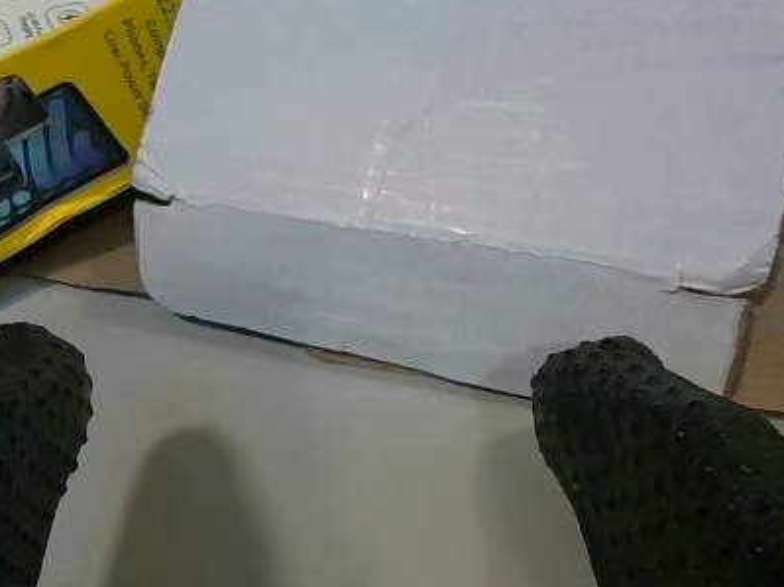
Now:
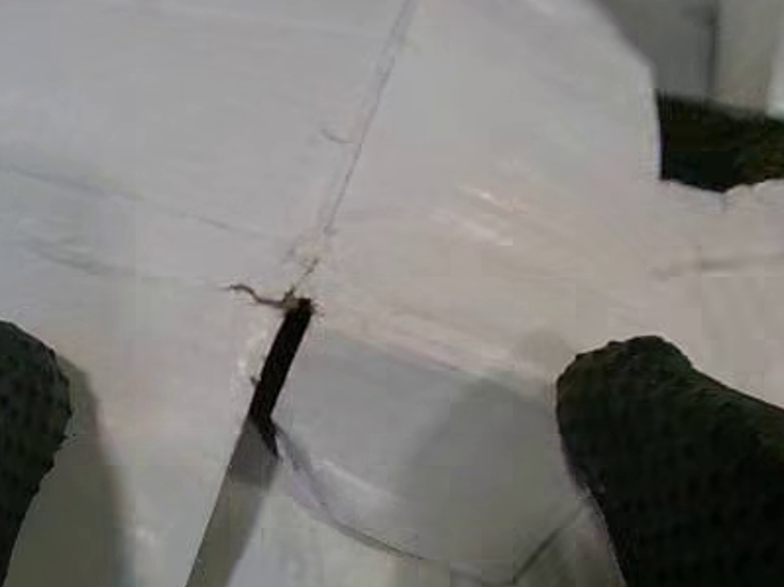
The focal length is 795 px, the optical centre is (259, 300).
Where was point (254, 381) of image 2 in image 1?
moved
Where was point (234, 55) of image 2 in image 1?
out of view
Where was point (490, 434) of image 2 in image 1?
out of view
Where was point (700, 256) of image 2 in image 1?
out of view
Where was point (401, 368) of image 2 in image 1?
out of view
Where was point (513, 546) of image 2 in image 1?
out of view
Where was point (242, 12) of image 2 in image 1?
out of view
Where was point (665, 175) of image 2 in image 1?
out of view
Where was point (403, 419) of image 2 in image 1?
out of view
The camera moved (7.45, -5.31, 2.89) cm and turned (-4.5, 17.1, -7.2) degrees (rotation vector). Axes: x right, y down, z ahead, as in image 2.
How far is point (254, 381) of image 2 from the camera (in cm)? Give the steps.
In image 1: it moved, so can't triangulate
Depth ≈ 10.5 cm
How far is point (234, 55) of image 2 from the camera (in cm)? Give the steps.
In image 1: out of view, so can't triangulate
Depth ≈ 14.0 cm
